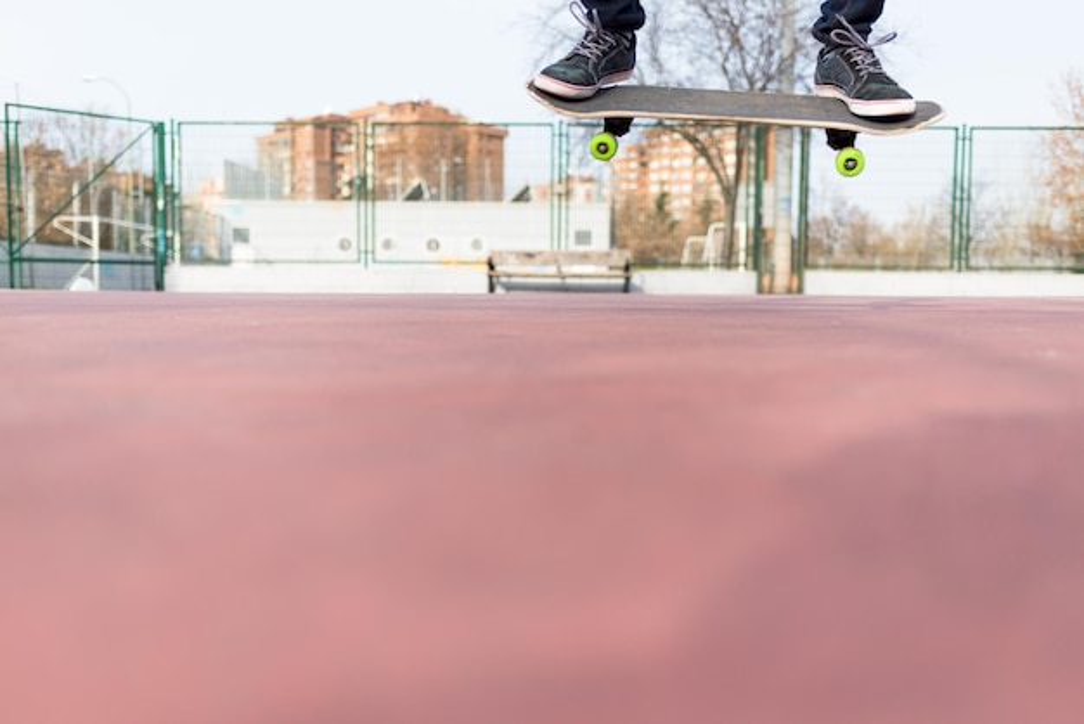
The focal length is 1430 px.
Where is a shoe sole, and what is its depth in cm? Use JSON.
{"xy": [868, 104], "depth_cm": 269.4}
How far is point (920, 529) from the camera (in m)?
1.562
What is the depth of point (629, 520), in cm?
155.8
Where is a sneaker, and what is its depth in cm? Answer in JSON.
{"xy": [859, 77], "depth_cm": 269.6}
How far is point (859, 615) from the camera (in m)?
1.554
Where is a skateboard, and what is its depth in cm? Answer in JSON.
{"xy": [735, 111], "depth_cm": 282.0}
